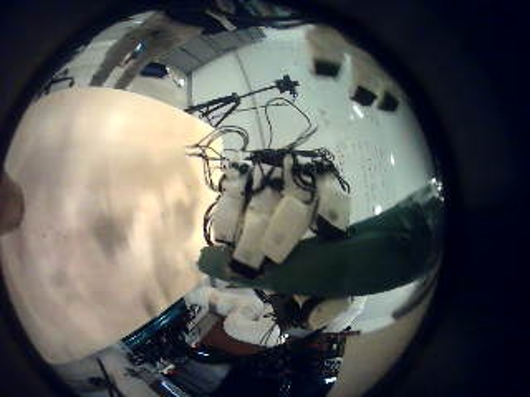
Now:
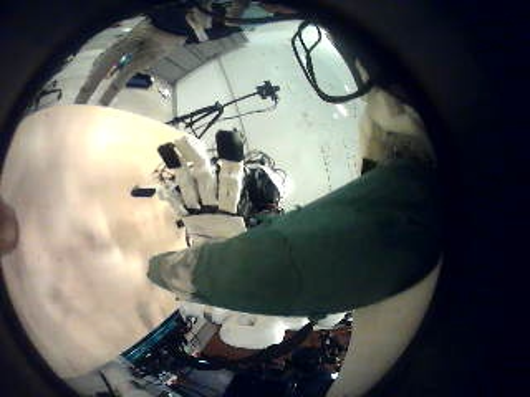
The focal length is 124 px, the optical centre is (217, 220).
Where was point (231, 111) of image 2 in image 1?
[247, 103]
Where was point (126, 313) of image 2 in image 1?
[131, 298]
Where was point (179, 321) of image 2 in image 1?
[182, 309]
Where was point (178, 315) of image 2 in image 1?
[182, 303]
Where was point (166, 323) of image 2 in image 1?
[169, 310]
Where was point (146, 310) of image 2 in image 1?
[151, 296]
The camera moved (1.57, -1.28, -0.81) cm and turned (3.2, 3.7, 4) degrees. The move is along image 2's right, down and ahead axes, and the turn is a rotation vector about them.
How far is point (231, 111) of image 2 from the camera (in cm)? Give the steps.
Same point in image 1: (247, 103)
Lens distortion: too large to triangulate
Depth ≈ 89.0 cm
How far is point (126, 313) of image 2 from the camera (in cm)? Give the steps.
Same point in image 1: (131, 298)
Lens distortion: too large to triangulate
Depth ≈ 23.3 cm
